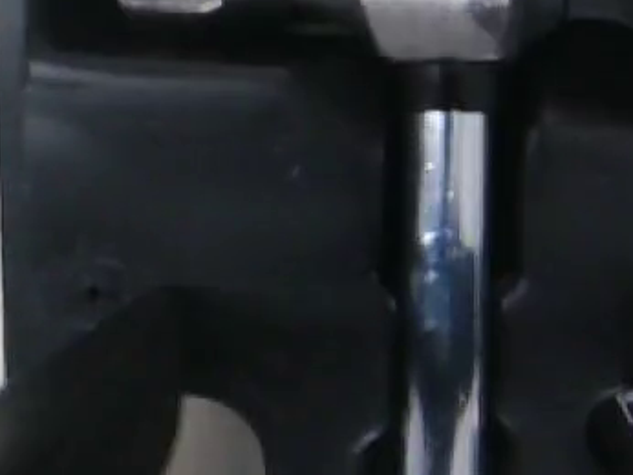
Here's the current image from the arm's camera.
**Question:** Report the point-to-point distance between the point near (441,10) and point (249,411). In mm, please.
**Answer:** 60mm

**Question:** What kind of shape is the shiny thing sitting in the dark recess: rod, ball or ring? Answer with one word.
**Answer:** Rod

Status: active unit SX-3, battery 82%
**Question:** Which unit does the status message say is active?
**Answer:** The active unit is SX-3.

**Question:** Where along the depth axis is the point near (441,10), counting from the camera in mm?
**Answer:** 111mm

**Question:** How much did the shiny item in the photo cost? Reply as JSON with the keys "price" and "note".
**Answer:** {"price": null, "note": "The price can't be told from the photo."}

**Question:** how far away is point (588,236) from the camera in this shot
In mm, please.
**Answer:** 121mm

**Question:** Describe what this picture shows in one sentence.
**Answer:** A blurry close-up shows a shiny metal rod lying in a recess of a dark, moulded surface.

